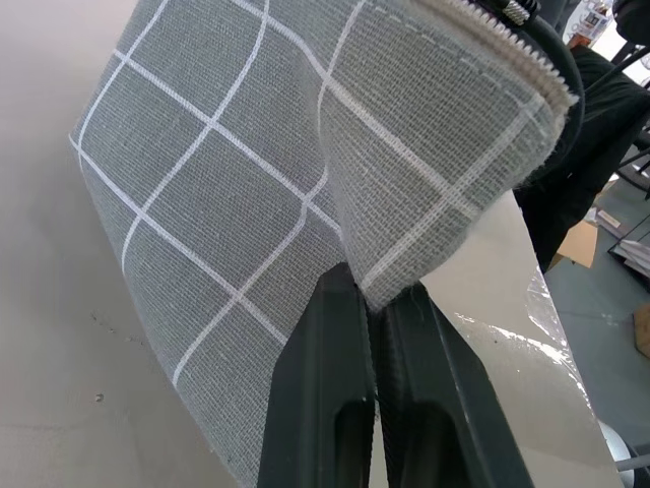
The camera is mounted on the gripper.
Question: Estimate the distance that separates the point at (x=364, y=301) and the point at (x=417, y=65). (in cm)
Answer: 4.3 centimetres

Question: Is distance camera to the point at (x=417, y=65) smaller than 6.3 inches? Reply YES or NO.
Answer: YES

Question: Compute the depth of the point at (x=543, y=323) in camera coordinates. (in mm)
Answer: 207 millimetres

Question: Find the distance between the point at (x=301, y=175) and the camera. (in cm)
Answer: 10.9 centimetres

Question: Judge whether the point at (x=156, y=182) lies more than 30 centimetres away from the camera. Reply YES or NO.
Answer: NO

